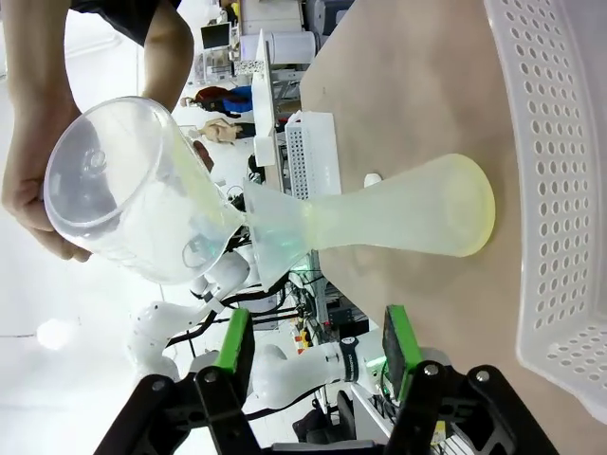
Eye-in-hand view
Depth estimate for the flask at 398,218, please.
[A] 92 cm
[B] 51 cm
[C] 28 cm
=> C
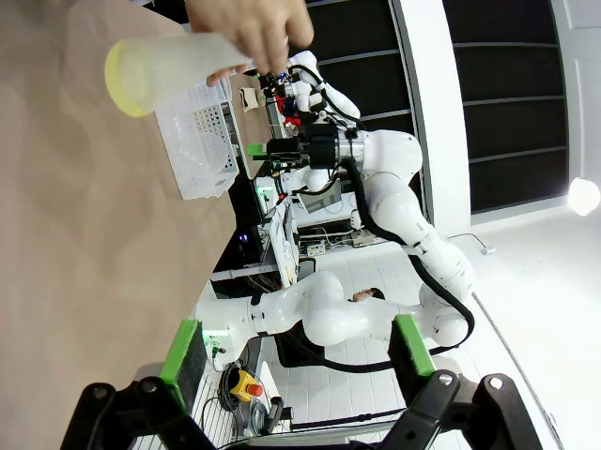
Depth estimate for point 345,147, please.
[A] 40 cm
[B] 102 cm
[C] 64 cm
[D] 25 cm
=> C
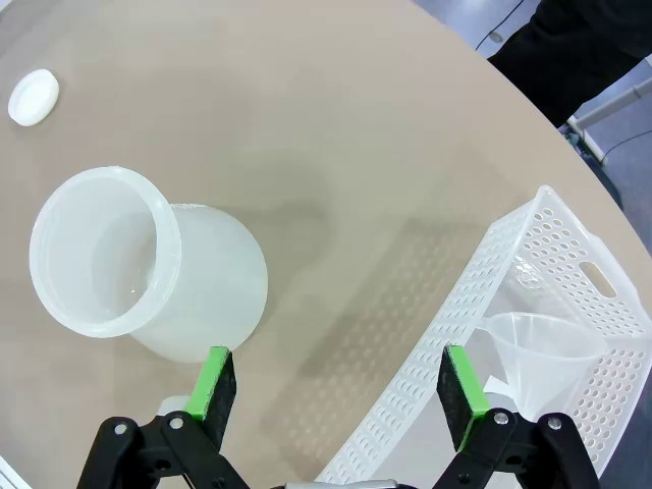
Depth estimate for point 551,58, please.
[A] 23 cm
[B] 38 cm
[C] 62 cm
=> C
